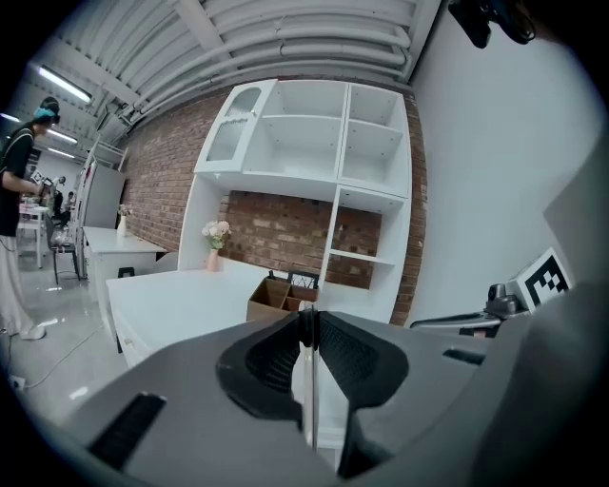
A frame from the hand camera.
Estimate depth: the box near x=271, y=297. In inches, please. 19.0 inches.
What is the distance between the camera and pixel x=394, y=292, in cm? 47.6 centimetres.
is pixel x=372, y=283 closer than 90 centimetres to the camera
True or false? True.
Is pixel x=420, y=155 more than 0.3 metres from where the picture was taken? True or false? True.
